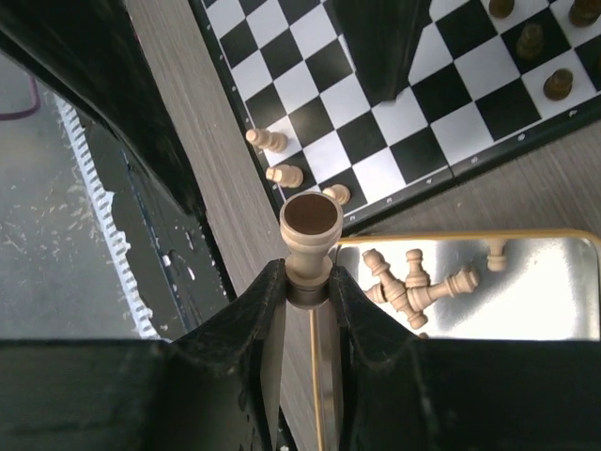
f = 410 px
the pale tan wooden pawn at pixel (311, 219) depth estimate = 12 cm
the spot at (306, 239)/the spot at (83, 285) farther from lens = The spot at (83, 285)
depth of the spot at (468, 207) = 29 cm
